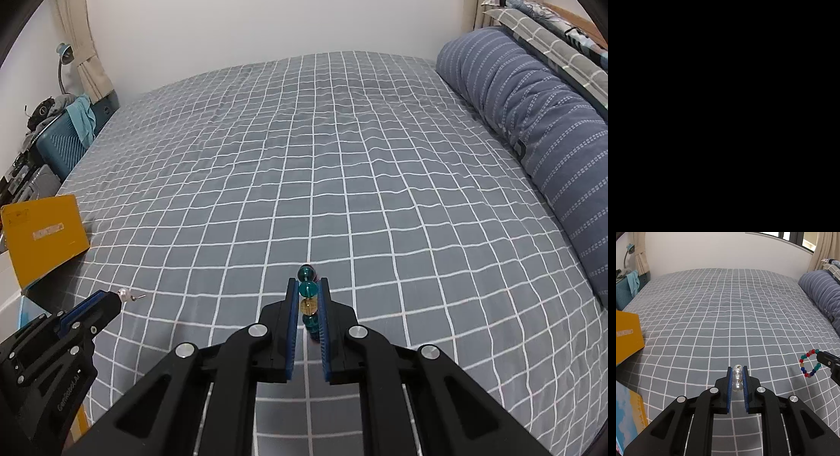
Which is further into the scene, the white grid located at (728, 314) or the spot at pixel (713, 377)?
white grid located at (728, 314)
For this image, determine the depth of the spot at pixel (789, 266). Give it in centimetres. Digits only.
68.3
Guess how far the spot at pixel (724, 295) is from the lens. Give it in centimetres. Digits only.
51.3
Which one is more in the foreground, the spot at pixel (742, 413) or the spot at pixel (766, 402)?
spot at pixel (766, 402)
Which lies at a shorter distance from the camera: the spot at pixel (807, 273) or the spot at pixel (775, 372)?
spot at pixel (775, 372)
